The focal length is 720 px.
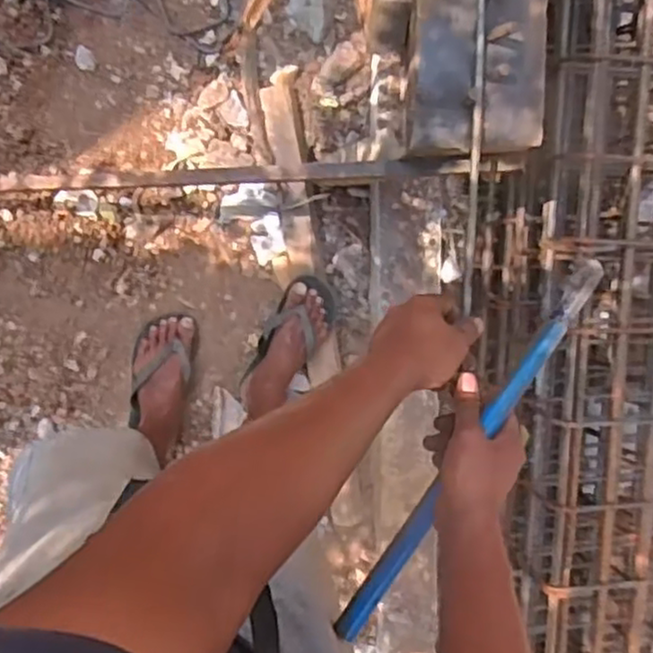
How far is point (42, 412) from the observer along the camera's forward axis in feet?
4.18

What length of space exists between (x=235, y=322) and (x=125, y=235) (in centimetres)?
26.4

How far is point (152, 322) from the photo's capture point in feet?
4.49

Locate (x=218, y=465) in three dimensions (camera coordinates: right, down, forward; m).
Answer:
(-0.054, 0.069, 0.358)

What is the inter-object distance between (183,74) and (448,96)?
76.1 centimetres

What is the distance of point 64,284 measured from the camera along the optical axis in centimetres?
128.6

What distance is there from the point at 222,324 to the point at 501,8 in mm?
882

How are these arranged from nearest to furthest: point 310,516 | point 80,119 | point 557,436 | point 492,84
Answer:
point 310,516
point 492,84
point 557,436
point 80,119

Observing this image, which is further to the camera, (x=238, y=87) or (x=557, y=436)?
(x=238, y=87)

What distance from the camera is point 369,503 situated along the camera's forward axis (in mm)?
1482

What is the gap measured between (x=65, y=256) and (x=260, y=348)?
38.4cm

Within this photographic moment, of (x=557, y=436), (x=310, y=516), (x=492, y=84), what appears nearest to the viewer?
(x=310, y=516)

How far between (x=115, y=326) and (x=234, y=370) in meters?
0.24

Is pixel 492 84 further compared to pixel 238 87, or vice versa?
pixel 238 87

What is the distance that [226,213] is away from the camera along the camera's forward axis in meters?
1.33

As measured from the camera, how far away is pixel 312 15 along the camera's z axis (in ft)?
4.25

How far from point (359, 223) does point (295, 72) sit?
302 millimetres

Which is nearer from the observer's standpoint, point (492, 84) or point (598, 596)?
point (492, 84)

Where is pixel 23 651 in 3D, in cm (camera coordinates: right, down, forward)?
(-9.4, 10.0, 22.2)

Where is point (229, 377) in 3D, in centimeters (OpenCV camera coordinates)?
(-18.8, 9.8, 138.9)

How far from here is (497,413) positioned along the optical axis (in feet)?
2.12

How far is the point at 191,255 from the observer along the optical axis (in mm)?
1348

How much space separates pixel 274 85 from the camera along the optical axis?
1.28 m
